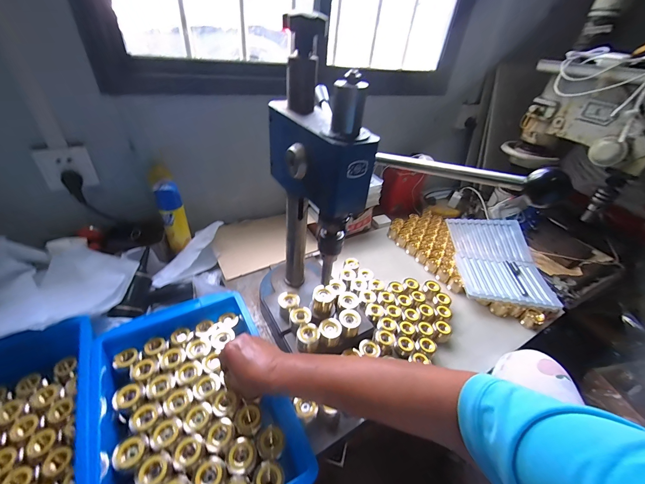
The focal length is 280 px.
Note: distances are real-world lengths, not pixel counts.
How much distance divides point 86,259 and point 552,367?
0.94 m

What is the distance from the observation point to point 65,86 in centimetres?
52.5

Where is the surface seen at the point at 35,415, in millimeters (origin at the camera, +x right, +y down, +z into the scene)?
(-437, 265, 428)

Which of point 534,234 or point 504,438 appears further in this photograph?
point 534,234

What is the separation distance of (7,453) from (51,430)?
0.05 m

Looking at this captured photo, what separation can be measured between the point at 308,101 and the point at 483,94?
0.90 meters

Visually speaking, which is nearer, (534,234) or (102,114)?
(102,114)

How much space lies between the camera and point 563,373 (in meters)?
0.51

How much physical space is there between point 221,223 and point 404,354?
54.5 cm

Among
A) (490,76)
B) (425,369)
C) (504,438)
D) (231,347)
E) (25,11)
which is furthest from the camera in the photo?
(490,76)

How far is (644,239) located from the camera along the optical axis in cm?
101.6

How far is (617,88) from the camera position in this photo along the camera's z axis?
0.64m

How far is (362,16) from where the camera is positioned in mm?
778

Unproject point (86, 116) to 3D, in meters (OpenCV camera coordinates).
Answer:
(-0.471, -0.250, 0.562)

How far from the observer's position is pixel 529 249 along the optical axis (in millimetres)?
846

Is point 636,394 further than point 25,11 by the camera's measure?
Yes

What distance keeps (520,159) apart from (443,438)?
0.89 m

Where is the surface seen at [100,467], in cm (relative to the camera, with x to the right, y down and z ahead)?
(-26.6, 27.0, 33.6)

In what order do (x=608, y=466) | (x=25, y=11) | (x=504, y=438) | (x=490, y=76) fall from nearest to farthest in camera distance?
(x=608, y=466)
(x=504, y=438)
(x=25, y=11)
(x=490, y=76)

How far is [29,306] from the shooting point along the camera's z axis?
0.50 meters

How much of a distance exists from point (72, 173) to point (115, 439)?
1.694 ft

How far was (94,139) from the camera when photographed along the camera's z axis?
0.58m

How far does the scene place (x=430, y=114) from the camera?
1.02 meters
